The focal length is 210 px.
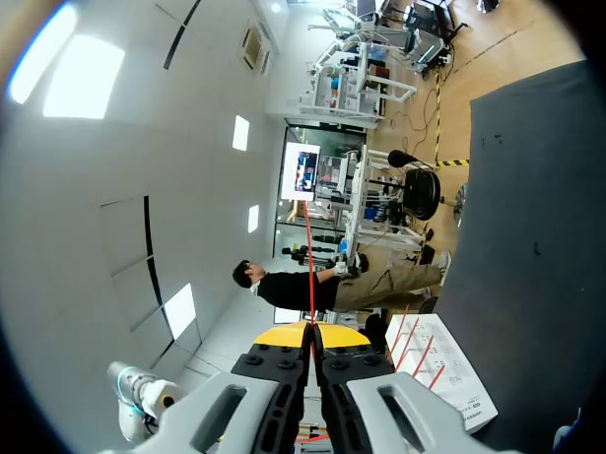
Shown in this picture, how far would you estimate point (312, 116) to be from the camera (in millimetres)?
4236

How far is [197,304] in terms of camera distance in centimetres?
270.9

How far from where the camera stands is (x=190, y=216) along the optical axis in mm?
2399

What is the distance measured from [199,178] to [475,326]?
2878 millimetres

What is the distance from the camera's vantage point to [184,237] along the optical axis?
231.9 centimetres

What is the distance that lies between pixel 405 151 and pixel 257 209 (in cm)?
358.8

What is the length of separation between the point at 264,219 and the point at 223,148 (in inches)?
117.71

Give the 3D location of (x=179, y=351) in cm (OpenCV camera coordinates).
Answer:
(-174.8, 170.2, 213.7)

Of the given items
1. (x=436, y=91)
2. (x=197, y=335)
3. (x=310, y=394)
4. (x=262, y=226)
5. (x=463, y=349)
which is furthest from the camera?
(x=262, y=226)

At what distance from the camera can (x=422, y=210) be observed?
115.5cm

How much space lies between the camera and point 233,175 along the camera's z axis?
3.418m

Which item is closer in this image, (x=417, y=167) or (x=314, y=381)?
(x=417, y=167)

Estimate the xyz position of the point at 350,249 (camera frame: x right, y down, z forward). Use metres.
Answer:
(0.426, 0.204, 1.836)

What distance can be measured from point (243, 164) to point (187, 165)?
5.551 ft

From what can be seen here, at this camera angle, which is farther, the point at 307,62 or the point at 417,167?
the point at 307,62

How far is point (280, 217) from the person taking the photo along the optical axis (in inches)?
228.19

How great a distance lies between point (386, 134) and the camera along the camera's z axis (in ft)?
11.043

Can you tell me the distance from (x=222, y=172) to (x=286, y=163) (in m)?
1.439

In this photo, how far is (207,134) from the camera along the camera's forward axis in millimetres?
2361

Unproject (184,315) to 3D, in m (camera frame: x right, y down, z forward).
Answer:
(-1.633, 1.189, 2.320)

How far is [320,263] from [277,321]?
1780 millimetres

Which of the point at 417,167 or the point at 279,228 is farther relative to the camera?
the point at 279,228

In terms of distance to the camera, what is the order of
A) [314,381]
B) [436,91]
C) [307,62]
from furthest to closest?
[307,62] > [314,381] > [436,91]
